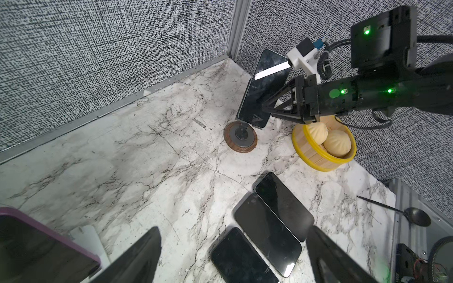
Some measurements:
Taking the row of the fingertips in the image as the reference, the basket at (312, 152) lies above it.
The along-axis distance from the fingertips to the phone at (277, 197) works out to 21.6 cm.
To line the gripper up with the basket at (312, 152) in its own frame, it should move 21.4 cm right and 11.8 cm down.
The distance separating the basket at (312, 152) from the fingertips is 39.0 cm.
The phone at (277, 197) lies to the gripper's right.
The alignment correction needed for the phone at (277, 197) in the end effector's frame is 10.6 cm right and 17.8 cm down.
